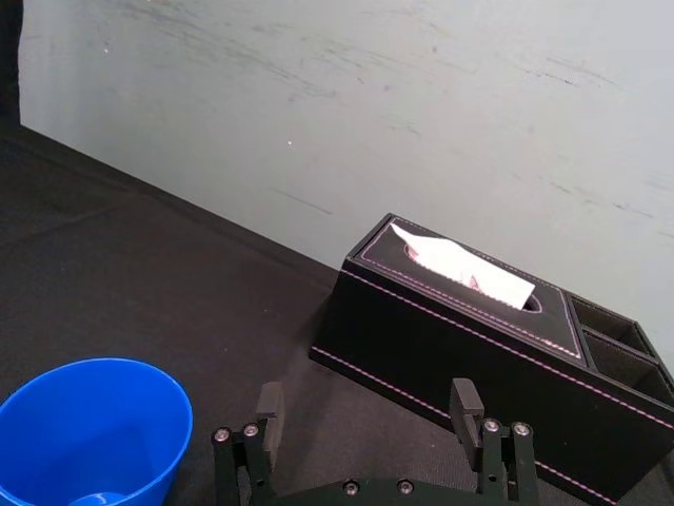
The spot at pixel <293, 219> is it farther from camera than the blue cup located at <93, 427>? yep
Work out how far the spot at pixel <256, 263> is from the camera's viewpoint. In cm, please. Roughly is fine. 43
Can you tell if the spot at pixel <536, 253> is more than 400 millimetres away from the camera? yep
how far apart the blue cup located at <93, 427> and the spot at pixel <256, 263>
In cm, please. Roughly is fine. 26
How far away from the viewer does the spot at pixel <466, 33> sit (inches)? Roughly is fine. 22
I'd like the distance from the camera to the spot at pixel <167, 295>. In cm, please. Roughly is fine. 34
